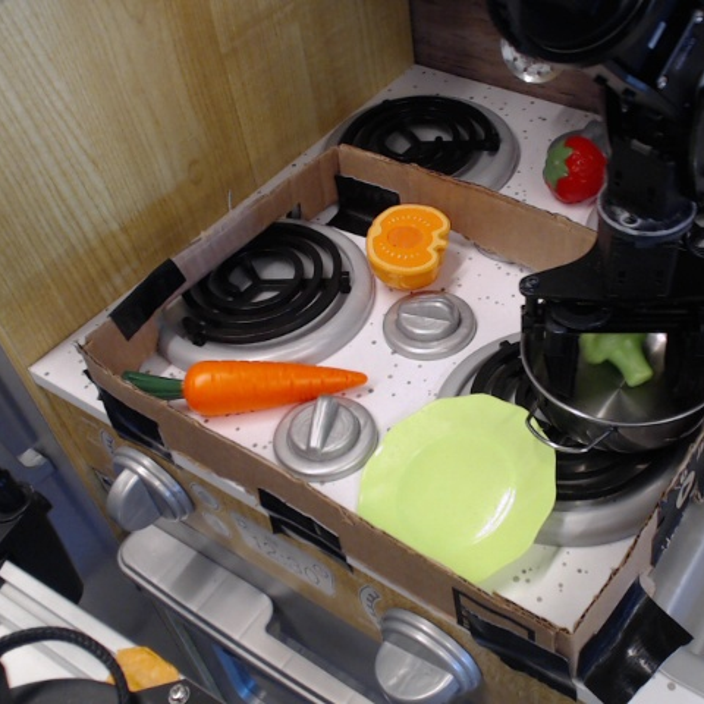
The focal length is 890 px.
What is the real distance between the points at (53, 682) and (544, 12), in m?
0.245
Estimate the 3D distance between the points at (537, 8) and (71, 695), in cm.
24.3
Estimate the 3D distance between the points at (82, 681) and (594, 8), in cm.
25.0
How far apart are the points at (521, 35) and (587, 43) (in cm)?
2.0
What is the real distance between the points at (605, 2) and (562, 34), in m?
0.014
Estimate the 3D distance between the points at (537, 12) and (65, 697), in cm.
24.4
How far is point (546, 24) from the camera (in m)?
0.258
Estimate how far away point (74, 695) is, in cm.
26.9
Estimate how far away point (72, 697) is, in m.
0.269
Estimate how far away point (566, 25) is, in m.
0.250
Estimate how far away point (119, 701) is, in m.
0.267
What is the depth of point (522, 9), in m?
0.252
